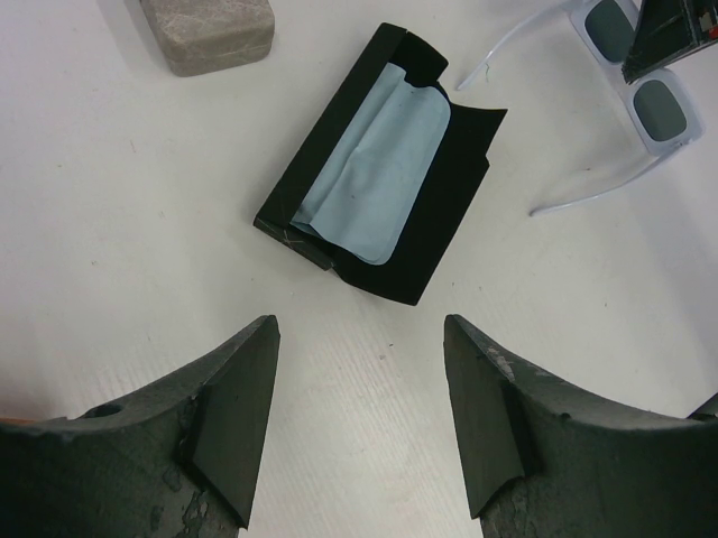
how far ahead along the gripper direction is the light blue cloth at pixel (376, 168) Roughly 14.9 cm ahead of the tips.
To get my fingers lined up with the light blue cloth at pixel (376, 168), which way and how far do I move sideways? Estimate: 1.0 cm right.
